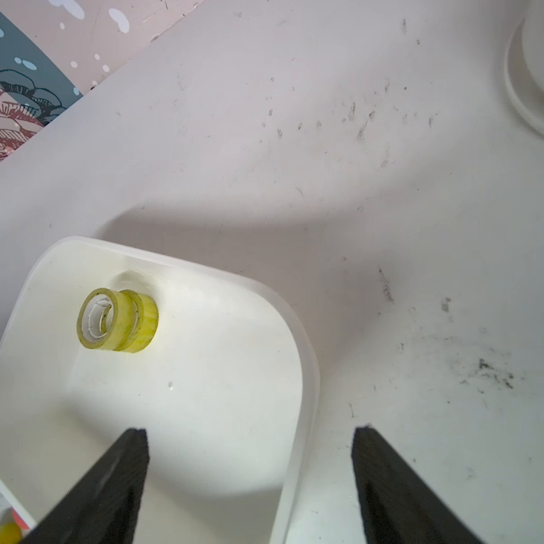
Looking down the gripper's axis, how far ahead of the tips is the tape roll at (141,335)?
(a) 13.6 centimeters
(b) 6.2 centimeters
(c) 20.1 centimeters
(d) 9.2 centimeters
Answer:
a
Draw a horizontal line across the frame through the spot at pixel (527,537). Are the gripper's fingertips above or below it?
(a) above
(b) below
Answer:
a
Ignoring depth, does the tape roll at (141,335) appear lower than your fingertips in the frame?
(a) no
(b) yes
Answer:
a
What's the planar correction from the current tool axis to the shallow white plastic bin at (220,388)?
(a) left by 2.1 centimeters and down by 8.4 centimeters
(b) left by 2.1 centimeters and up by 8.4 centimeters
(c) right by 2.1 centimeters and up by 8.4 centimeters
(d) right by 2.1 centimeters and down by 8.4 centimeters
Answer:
a
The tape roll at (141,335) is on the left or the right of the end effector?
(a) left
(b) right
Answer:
a
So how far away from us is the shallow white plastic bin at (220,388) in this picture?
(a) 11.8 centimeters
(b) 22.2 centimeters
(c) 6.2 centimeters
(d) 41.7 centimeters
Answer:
b
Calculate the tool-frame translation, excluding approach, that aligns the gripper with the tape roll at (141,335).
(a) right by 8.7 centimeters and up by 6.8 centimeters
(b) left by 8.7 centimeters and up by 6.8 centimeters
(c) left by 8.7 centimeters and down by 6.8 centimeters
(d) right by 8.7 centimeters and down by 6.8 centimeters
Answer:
c
